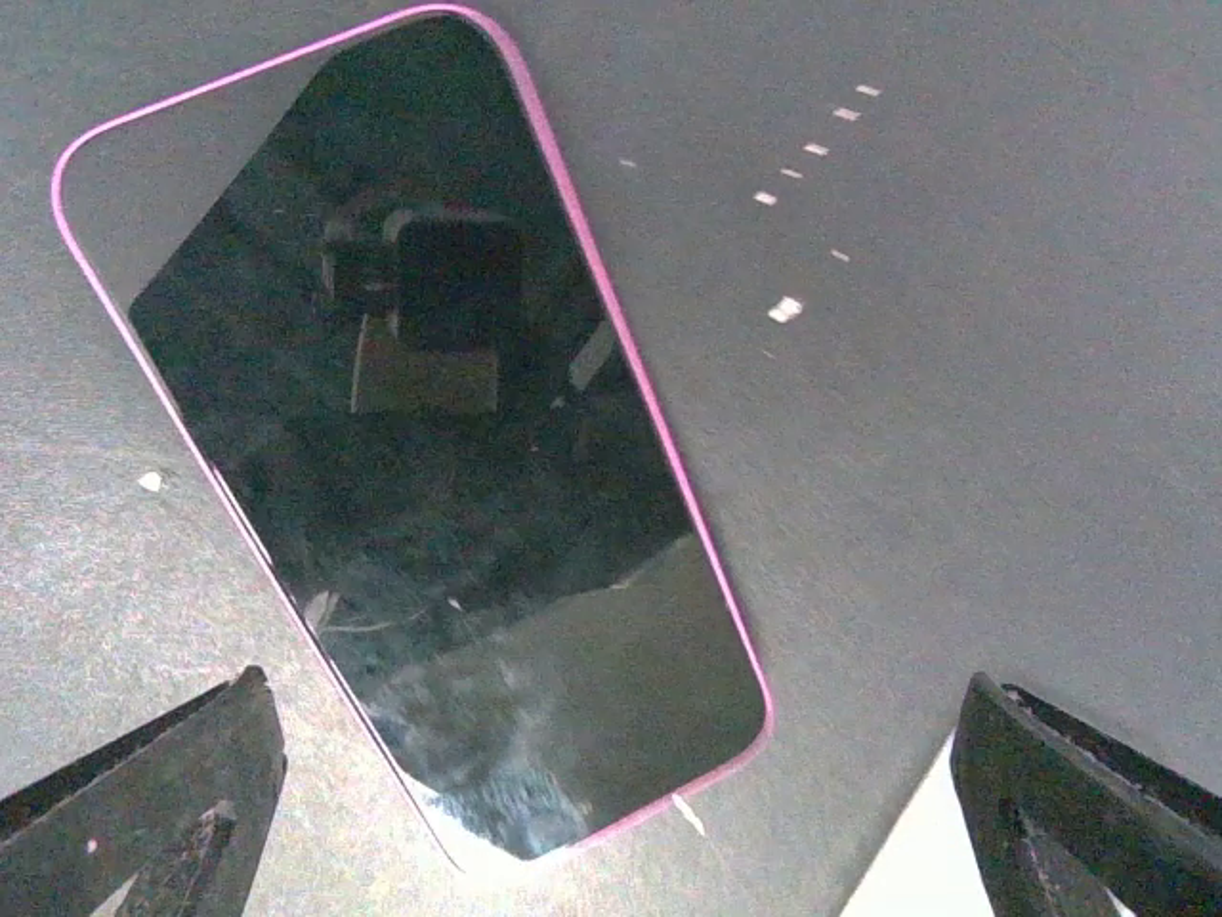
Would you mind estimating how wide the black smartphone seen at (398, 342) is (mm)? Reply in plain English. It measures about 75 millimeters.
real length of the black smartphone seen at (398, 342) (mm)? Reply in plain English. Roughly 152 millimeters.
